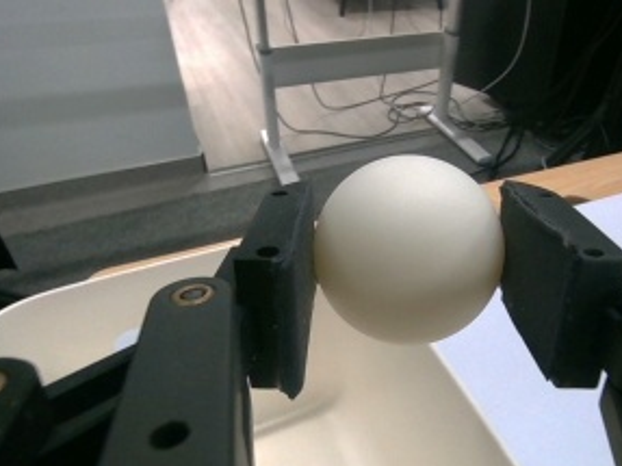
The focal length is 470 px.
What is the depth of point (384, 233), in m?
0.104
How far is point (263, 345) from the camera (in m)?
0.086
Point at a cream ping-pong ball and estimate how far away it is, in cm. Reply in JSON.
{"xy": [406, 239], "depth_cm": 10.4}
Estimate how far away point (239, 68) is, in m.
2.683
